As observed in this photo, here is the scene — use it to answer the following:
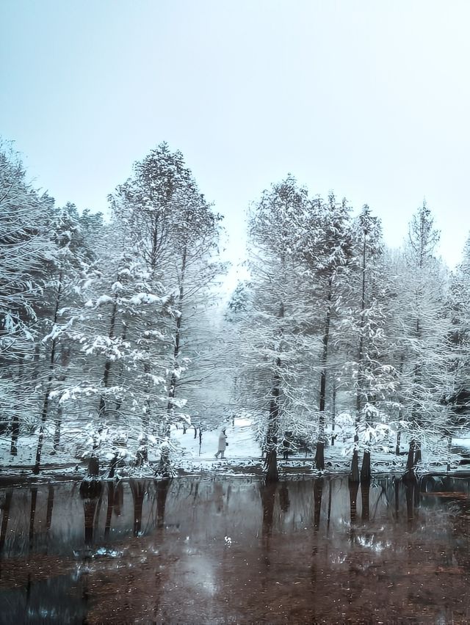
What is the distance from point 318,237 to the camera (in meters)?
23.2

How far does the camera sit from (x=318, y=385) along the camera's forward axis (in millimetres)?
26531

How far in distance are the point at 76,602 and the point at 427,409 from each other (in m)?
19.2

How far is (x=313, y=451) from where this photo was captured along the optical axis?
29.3 metres

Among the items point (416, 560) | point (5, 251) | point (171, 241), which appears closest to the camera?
point (416, 560)

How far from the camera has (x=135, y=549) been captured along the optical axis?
11.0 metres

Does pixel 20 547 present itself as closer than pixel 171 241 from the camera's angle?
Yes

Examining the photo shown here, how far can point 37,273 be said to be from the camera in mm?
22031

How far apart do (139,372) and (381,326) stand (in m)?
13.4

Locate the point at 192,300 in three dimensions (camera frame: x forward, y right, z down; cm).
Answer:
(2198, -237, -67)

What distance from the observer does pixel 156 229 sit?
21328mm

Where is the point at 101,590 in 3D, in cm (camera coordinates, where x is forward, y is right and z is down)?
(842, -282, 588)

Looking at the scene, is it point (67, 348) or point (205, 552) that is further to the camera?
point (67, 348)

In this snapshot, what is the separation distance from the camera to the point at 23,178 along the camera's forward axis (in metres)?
21.2

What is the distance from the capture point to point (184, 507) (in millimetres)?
15977

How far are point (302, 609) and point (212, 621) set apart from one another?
1.77 meters

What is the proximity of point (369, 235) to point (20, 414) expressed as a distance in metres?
19.3

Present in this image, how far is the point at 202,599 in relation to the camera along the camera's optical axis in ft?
26.7

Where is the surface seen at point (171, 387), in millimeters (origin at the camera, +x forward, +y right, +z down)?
(21047, -3357, 3978)

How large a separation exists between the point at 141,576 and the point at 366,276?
1855 cm

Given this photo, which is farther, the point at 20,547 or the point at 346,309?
the point at 346,309

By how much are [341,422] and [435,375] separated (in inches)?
266

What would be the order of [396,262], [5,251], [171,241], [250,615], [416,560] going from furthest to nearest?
[396,262] > [171,241] > [5,251] > [416,560] > [250,615]
